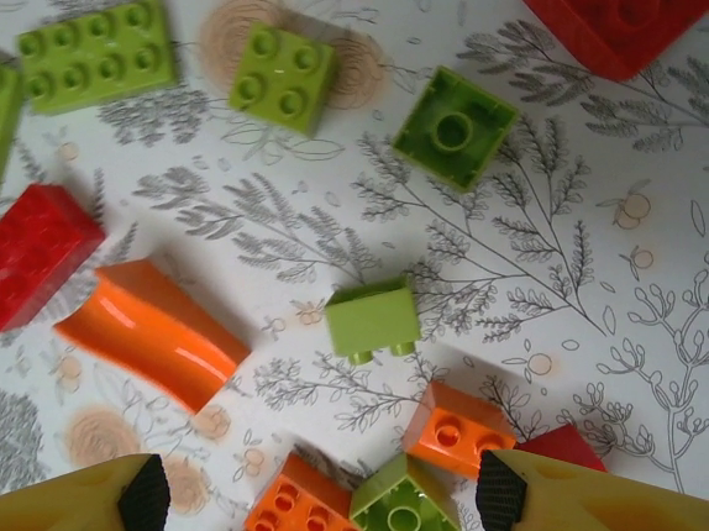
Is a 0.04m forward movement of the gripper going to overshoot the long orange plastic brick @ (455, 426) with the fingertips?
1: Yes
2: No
2
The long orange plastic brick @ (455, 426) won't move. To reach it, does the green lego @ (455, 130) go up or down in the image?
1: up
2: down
2
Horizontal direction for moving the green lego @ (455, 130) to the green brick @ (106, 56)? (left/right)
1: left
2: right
1
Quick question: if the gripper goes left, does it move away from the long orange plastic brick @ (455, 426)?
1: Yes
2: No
1
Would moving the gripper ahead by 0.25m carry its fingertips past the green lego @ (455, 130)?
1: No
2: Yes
2
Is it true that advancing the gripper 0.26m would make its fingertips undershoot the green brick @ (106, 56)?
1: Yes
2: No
2
